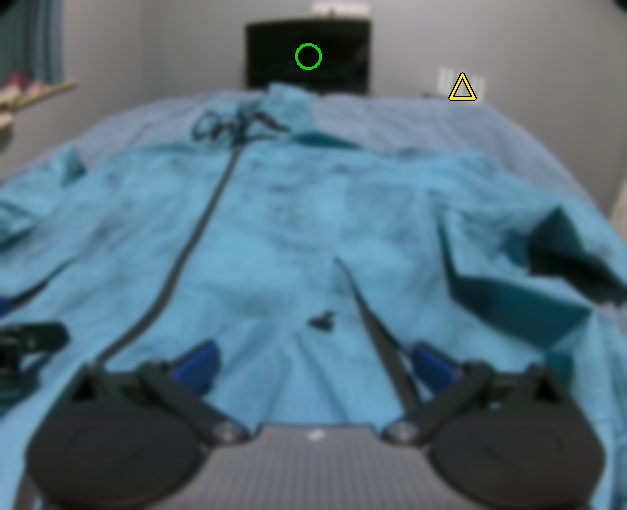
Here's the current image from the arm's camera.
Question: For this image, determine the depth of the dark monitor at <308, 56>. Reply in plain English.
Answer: The distance between the lens and the dark monitor at <308, 56> is 1.49 m.

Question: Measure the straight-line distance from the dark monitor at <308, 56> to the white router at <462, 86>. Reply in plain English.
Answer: The straight-line distance between the dark monitor at <308, 56> and the white router at <462, 86> is 0.91 m.

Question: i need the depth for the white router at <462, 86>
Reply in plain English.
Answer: From where the picture was taken, the white router at <462, 86> is about 1.38 m away.

